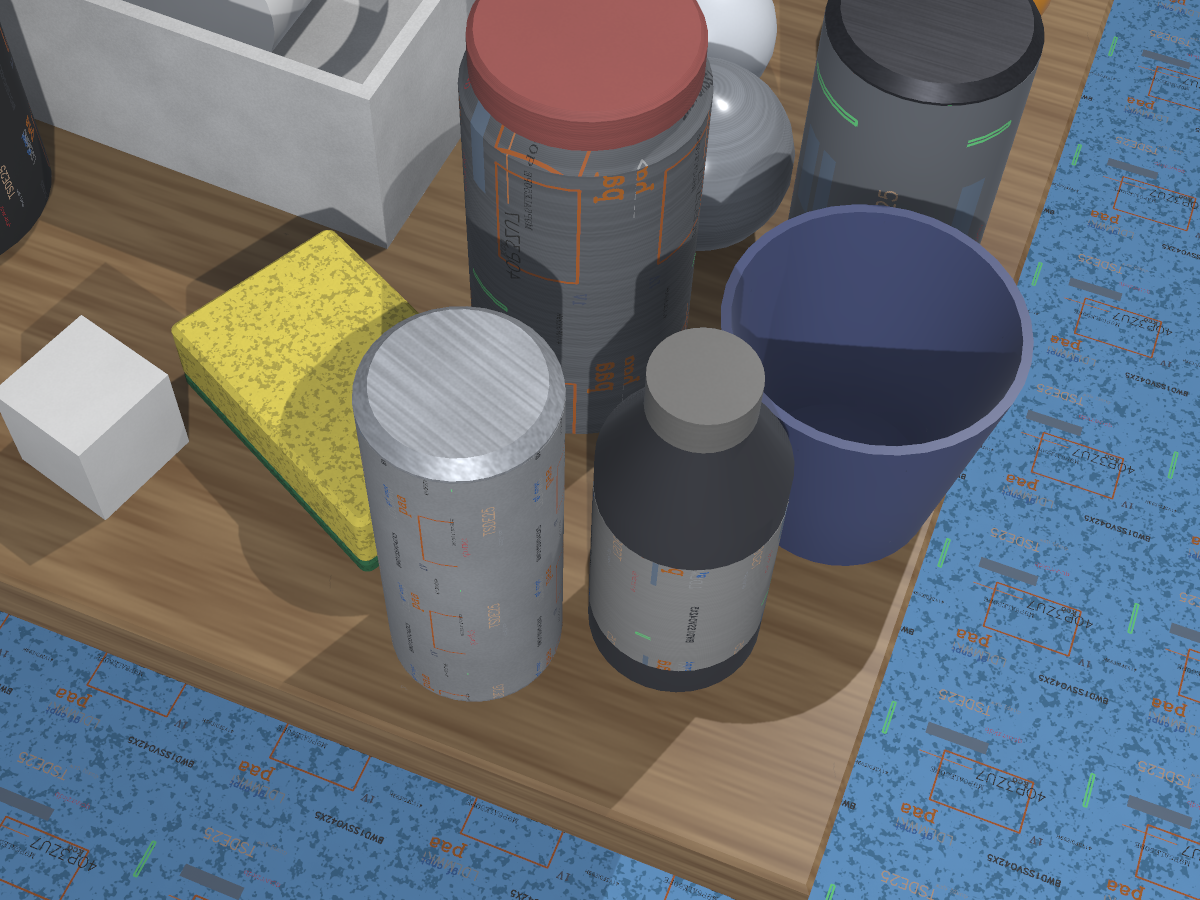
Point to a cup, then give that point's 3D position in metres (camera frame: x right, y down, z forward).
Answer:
(877, 367), at (0.091, -0.027, 0.571)

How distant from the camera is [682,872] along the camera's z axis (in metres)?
0.526

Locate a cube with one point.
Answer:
(93, 416)

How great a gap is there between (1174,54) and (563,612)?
1.582 m

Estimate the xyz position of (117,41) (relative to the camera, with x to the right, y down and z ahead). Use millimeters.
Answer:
(-164, -139, 594)

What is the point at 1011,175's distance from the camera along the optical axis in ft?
2.136

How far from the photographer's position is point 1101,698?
1489 millimetres

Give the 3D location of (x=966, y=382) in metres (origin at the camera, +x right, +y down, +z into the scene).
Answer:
(0.114, -0.021, 0.541)

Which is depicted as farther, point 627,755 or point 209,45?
point 209,45

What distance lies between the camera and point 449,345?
17.19 inches

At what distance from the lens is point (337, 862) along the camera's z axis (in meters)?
1.395

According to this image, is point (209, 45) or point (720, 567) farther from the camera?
point (209, 45)

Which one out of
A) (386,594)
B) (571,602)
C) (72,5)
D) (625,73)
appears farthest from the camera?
(72,5)

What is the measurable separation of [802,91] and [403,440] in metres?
0.311

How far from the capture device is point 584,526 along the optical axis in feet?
1.852

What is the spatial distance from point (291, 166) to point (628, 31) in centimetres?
17.9

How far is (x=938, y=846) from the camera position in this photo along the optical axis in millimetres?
1414

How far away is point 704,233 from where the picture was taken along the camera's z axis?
0.592 m

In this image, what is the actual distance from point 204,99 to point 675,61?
205 millimetres
